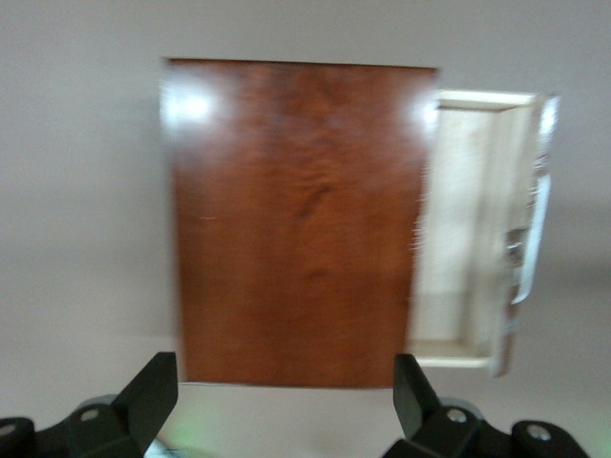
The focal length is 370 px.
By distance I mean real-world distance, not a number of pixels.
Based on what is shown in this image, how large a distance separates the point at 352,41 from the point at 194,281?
0.404 m

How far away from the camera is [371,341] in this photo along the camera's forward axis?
40.5cm

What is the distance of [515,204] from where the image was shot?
0.416 m

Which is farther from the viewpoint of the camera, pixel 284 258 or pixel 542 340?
pixel 542 340

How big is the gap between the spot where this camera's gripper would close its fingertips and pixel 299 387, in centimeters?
27.8

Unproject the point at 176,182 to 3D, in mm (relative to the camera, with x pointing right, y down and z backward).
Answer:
(-132, -50, -368)

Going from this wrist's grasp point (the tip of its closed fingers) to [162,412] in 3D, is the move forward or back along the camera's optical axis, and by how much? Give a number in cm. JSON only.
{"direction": "back", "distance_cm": 2.7}

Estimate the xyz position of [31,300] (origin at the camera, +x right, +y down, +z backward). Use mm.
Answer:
(-470, 114, -623)

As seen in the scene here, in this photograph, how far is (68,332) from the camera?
63.7 centimetres

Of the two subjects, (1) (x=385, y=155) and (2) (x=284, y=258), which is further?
(2) (x=284, y=258)

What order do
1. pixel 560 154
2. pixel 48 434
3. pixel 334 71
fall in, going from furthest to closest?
pixel 560 154 → pixel 334 71 → pixel 48 434

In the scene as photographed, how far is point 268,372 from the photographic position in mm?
415

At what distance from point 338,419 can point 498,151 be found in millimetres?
528

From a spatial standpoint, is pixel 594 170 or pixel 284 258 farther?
pixel 594 170

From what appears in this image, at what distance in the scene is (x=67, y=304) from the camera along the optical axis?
62.6cm

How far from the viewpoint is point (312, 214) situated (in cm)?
37.4

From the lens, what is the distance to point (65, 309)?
627 mm

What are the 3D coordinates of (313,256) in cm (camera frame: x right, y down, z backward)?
(0.5, 2.4, -38.4)

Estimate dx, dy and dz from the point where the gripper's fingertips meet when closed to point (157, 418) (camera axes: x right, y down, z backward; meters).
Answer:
(-0.044, 0.005, 0.032)

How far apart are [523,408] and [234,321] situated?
1.928 ft

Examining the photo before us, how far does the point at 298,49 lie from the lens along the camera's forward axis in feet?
1.760

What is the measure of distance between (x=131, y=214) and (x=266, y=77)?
0.365 m

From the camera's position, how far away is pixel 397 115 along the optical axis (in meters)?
0.353

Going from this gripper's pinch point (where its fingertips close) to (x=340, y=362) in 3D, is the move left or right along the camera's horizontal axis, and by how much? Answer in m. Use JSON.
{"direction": "right", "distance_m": 0.046}

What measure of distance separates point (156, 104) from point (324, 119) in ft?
1.073

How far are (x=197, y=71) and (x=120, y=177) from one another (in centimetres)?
30.7

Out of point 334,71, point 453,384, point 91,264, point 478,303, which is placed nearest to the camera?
point 334,71
